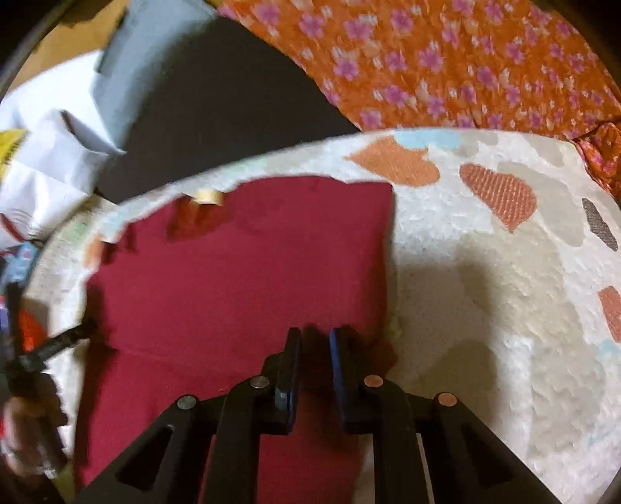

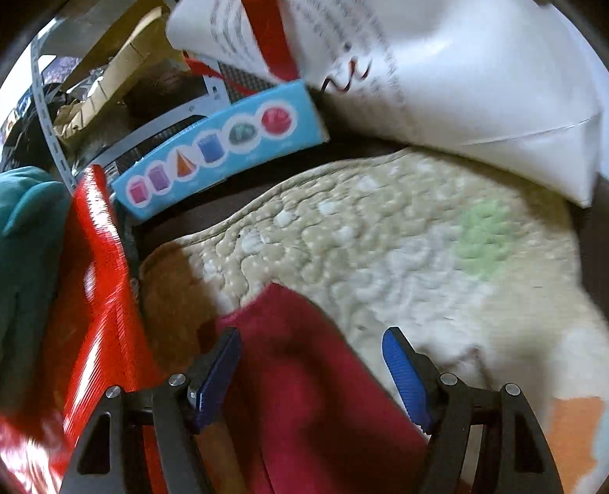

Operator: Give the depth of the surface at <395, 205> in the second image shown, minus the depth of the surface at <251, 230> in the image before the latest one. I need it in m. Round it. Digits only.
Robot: -0.03
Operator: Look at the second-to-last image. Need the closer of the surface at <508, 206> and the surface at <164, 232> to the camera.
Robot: surface at <508, 206>
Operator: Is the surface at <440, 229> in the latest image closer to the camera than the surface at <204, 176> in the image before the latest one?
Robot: Yes
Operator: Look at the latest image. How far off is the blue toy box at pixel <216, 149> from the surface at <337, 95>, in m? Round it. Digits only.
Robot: 0.10
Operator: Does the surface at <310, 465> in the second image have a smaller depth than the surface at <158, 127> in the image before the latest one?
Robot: Yes
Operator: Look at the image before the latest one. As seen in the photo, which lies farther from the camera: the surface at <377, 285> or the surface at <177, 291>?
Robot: surface at <177, 291>
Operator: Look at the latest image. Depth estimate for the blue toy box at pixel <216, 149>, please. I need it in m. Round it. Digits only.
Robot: 0.16
